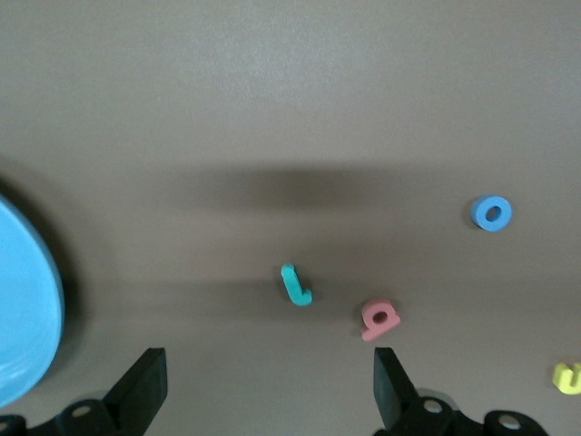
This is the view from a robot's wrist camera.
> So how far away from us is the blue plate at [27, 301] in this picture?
Around 251 mm
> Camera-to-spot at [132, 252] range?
Around 252 mm
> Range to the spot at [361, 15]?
Around 211 mm
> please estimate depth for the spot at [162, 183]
Around 238 mm
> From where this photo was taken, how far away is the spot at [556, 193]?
Around 244 mm
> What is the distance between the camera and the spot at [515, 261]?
Around 258 mm
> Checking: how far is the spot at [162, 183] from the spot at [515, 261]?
Around 260 mm
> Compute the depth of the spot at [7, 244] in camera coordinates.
Around 240 mm
